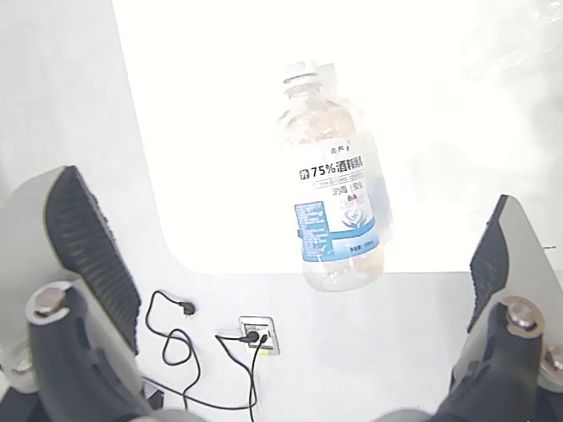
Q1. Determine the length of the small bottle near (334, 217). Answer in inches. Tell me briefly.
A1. From one end to the other, the small bottle near (334, 217) is roughly 7.0 in.

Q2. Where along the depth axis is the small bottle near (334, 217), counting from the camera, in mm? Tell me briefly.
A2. The camera is separated from the small bottle near (334, 217) by 308 mm.

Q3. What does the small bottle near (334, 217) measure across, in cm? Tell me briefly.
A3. The estimated width of the small bottle near (334, 217) is 5.7 cm.

